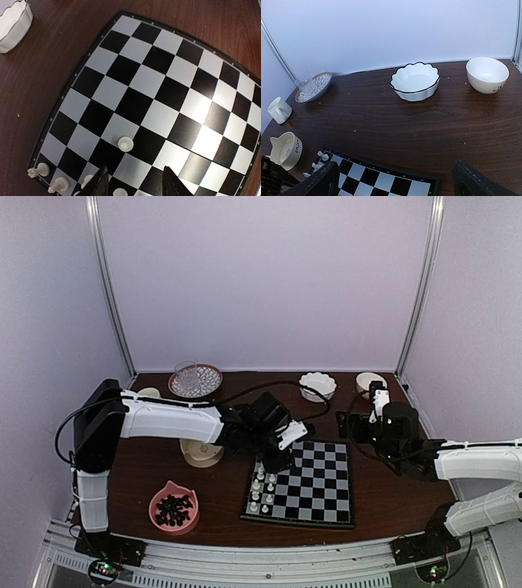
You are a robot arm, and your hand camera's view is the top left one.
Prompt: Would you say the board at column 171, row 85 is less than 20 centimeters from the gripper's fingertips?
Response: yes

